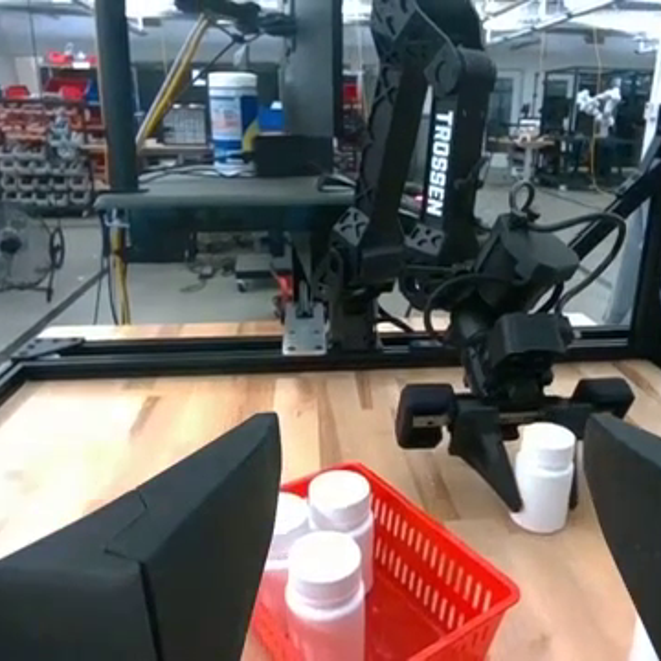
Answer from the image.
Question: So, the cap at [336, 492] or the bottle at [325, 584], which would you say is closer to the gripper's fingertips?
Answer: bottle

Question: right or left: where does the red basket at [439, 599] have to go to get to the cap at [336, 492]?
Answer: left

Question: When the cap at [336, 492] is moved to the red basket at [439, 599], is the motion up or down in the image?
Answer: down

Question: do the fingertips overshoot the red basket at [439, 599] when the gripper goes 9 inches forward? (yes/no)
Answer: Yes

